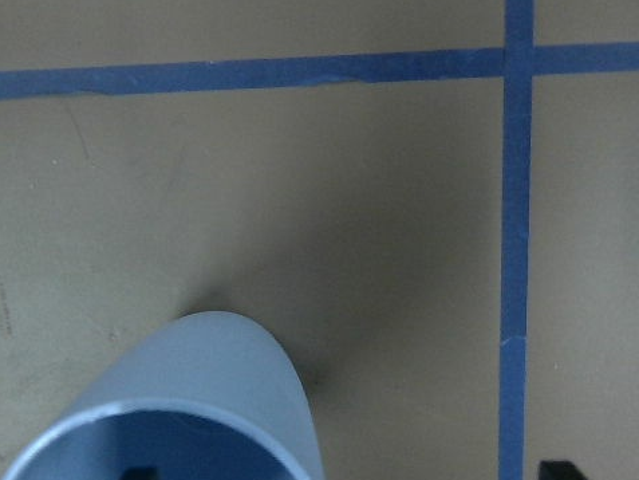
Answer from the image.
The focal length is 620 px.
Q1. 0.4 meters: is the point at (174,24) farther than that from the camera?
A1. no

Q2. Less than 0.1 meters between the lens and the point at (405,43)?
A2. no

Q3. Tell me the distance from the viewpoint to the point at (336,259).
A3. about 0.229 meters

Q4. how far the point at (336,259) from the point at (405,43)
A4. about 0.079 meters

